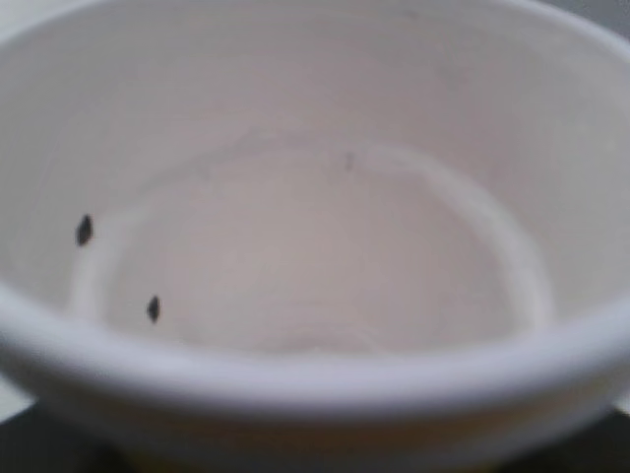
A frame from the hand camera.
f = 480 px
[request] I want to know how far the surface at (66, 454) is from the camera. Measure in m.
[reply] 0.057 m
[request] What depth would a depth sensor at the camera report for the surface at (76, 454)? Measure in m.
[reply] 0.057 m
